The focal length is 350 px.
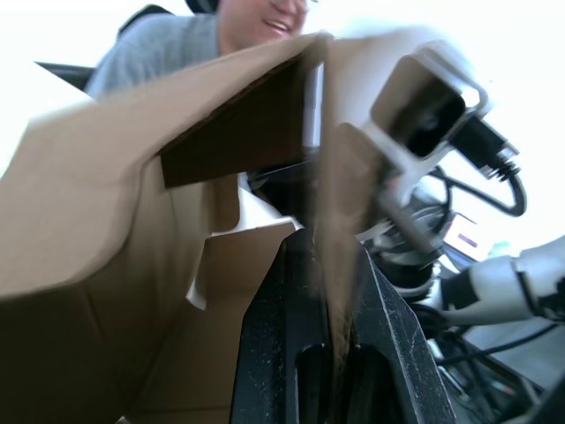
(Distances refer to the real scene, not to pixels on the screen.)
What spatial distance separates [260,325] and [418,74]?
0.151 metres

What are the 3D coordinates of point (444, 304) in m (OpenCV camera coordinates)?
(0.163, 0.094, 0.349)

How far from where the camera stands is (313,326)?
0.060 meters

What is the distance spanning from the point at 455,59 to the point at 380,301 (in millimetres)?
145

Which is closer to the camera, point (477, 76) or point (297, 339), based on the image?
point (297, 339)

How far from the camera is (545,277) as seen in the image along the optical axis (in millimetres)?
303

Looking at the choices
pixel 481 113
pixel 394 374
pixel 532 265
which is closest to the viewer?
pixel 394 374

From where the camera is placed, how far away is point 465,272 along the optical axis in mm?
352

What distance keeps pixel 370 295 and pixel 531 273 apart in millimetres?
326

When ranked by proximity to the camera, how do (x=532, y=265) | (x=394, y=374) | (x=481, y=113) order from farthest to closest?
(x=532, y=265) > (x=481, y=113) > (x=394, y=374)

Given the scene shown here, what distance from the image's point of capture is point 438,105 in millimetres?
167

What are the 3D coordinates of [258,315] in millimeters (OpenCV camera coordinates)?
(-5, 19, 64)

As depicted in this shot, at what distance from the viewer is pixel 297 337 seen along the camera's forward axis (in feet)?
0.192

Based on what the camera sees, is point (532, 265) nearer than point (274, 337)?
No

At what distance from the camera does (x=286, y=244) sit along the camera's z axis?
0.080 m

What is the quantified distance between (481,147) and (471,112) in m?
0.017

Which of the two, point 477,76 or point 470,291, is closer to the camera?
point 477,76

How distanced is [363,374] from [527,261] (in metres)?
0.342

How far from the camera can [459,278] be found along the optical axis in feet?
1.151

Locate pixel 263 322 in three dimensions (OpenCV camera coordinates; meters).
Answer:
(-0.004, 0.020, 0.063)

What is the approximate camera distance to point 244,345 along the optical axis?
0.061 meters

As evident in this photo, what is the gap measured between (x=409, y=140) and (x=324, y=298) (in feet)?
0.462

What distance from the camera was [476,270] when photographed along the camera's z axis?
345 mm
